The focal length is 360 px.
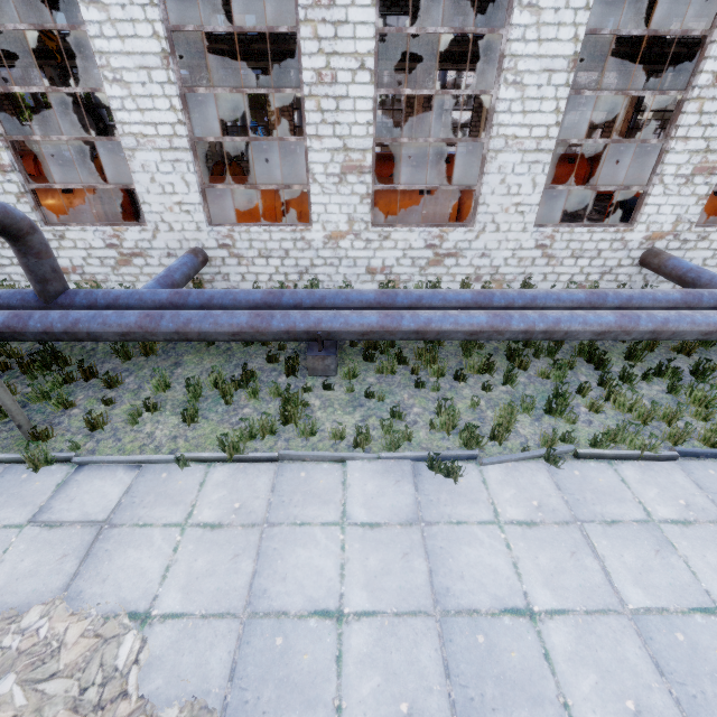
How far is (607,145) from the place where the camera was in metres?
24.7

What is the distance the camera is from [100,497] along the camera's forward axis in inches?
190

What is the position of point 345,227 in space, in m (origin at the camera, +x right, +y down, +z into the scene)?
(-0.36, -3.60, 9.89)

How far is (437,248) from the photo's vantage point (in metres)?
10.2

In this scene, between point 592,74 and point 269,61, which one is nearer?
point 269,61

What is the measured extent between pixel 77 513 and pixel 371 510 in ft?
12.4

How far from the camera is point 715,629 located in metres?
3.64

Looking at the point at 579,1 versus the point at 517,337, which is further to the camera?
the point at 579,1

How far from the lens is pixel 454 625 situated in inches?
144

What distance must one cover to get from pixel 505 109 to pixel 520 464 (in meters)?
8.13

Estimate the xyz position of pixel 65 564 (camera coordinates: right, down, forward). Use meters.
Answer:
(-3.36, 2.36, 4.11)

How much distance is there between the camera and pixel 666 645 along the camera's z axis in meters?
3.53

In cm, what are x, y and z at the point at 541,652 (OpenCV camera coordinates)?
(178, 285, 348)

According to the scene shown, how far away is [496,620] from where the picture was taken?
12.1 ft

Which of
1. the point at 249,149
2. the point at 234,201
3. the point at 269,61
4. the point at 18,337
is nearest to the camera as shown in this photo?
the point at 18,337

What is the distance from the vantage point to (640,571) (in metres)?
4.09

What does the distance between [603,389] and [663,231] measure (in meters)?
6.48

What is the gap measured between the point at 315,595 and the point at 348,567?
1.52 ft

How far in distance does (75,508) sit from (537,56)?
12.0 metres

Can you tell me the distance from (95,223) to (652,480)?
13575 mm

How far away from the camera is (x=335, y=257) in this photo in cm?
1034

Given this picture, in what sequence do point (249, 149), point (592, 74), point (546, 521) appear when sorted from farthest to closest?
point (592, 74) → point (249, 149) → point (546, 521)

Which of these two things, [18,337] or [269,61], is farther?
[269,61]
